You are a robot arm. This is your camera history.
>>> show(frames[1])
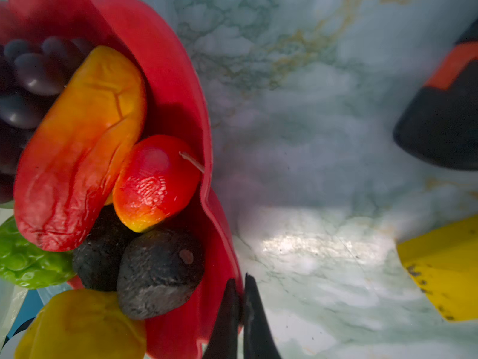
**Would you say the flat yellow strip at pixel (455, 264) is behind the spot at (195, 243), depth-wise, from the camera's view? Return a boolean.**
False

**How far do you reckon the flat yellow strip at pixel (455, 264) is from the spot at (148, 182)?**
About 5.5 inches.

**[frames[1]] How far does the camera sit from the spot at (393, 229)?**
About 3.9 inches.

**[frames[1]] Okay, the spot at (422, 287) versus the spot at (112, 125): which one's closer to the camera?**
The spot at (422, 287).

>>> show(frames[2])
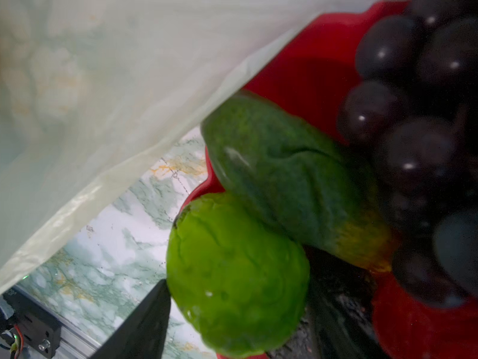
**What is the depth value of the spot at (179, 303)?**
About 3.2 inches.

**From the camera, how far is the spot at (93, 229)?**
About 8.3 inches.

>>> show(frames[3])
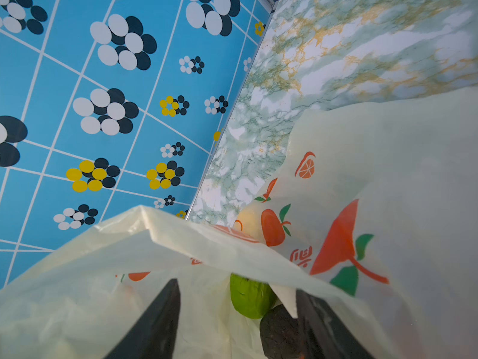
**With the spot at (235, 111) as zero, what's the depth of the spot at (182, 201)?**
About 4.9 inches.

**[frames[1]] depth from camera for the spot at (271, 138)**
About 4.5 inches.

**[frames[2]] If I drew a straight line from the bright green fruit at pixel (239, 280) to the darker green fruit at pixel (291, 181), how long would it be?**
About 1.5 inches.

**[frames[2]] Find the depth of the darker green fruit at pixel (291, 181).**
About 2.6 inches.

